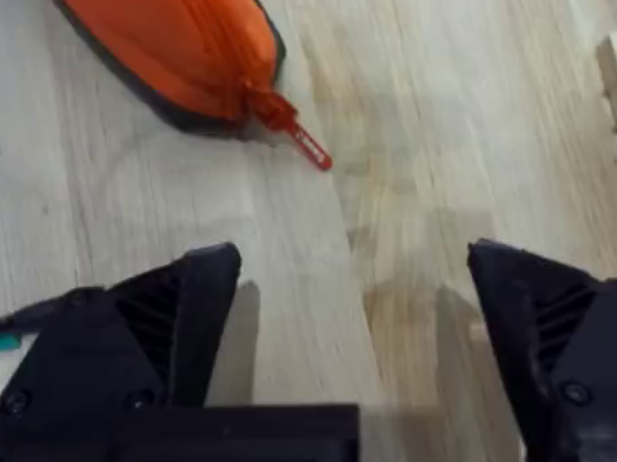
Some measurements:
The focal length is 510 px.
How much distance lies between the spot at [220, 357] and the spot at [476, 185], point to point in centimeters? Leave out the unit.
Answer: 17.1
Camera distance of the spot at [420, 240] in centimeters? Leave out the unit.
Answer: 28.0
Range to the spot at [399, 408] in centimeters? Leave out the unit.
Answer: 26.1
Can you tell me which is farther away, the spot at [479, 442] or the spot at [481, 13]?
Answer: spot at [481, 13]
